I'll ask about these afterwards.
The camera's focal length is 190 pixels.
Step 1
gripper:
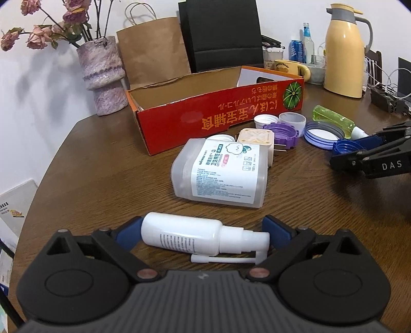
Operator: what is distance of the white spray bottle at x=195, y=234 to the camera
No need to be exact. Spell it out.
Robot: thirteen centimetres
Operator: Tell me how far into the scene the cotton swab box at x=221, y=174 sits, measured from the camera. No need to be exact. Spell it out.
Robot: sixteen centimetres
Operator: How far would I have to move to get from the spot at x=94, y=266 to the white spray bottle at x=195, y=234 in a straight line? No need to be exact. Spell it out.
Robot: eight centimetres
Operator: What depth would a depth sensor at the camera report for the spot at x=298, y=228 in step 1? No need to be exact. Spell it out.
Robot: ten centimetres
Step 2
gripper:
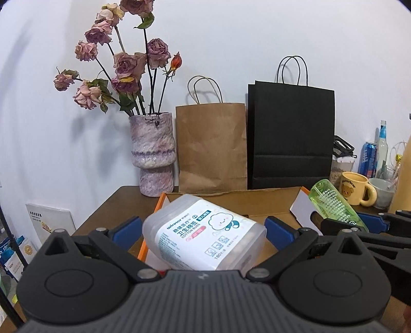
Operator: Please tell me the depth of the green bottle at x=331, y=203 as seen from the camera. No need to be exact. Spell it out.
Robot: sixteen centimetres
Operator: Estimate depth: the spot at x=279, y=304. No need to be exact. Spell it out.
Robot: four centimetres
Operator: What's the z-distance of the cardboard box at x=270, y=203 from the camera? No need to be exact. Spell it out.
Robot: forty-three centimetres
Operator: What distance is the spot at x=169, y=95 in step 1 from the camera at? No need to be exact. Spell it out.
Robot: forty-six centimetres
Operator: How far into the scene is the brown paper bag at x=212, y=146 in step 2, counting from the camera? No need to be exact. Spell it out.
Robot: fifty-five centimetres
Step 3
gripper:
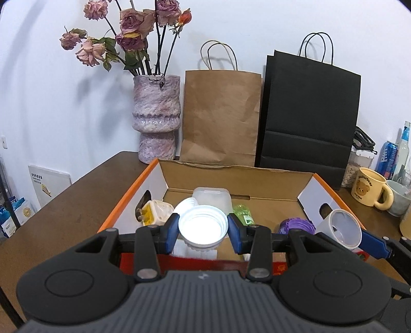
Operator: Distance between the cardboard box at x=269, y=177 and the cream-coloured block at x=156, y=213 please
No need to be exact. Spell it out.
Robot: twenty-three centimetres
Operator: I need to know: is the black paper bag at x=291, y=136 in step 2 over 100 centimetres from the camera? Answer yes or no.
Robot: no
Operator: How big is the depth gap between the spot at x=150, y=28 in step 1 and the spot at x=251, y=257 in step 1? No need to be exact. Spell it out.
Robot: thirty-three centimetres
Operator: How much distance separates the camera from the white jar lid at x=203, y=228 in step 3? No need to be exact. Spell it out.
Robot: fourteen centimetres
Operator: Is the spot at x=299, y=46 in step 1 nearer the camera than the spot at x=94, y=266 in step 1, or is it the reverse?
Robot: the spot at x=94, y=266 in step 1
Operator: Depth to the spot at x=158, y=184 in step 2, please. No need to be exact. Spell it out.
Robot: fifty-five centimetres
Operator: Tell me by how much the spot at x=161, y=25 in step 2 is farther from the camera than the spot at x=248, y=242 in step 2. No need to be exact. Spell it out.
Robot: thirty-seven centimetres
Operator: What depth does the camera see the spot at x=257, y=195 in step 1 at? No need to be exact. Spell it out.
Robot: sixteen centimetres
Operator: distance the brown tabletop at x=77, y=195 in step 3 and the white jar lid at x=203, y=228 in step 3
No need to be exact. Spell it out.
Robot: thirty-five centimetres
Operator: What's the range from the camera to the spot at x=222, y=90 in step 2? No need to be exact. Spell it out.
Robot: fifty-six centimetres
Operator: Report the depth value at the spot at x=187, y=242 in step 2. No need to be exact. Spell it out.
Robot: twelve centimetres
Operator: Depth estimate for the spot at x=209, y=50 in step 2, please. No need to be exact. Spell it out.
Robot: fifty-two centimetres
